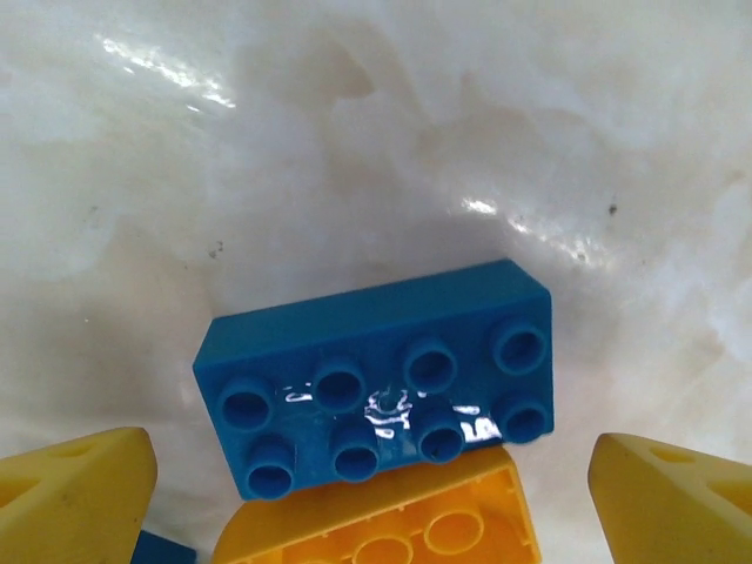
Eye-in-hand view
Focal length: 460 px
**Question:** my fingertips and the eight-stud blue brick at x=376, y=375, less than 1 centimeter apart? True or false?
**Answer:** False

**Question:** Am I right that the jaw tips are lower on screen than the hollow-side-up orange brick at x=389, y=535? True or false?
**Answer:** False

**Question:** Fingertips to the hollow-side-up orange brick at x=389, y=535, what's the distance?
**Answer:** 2 centimeters

